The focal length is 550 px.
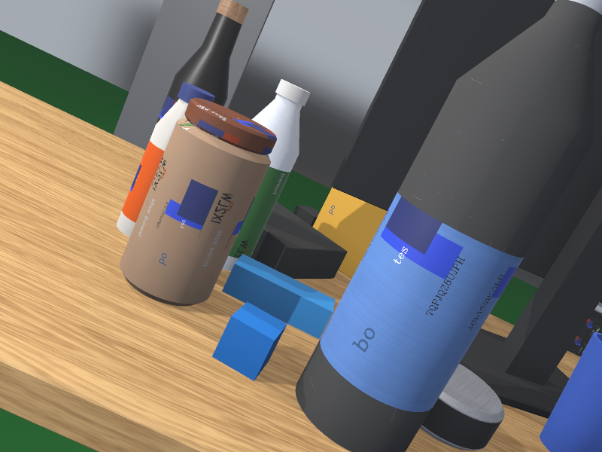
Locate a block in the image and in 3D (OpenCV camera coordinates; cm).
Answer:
(280, 295), at (-1.8, 6.0, 47.3)

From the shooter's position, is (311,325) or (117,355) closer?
(117,355)

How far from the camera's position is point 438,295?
318 millimetres

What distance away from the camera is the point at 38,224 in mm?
438

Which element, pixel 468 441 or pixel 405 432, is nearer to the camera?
pixel 405 432

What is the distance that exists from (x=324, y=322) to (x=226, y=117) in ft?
0.647

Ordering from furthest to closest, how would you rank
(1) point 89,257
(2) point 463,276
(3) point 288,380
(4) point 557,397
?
(4) point 557,397 → (1) point 89,257 → (3) point 288,380 → (2) point 463,276

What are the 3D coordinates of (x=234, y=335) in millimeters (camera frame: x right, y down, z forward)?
(-45, 74, 368)

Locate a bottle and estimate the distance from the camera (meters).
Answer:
(456, 233), 0.310 meters

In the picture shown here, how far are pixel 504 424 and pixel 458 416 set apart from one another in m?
0.119

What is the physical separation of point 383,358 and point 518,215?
4.54 inches

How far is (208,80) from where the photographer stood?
1.859ft

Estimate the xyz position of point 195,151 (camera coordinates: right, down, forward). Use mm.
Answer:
(-73, -52, 378)

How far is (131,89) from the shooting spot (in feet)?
7.620

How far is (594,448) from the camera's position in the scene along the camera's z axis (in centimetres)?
46.1

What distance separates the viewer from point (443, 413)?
401 millimetres

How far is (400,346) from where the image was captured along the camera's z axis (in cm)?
32.7

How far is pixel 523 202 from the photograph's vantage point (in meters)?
0.304

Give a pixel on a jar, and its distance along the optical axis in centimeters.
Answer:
[196, 203], 38.5 centimeters

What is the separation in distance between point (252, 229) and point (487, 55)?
0.266m
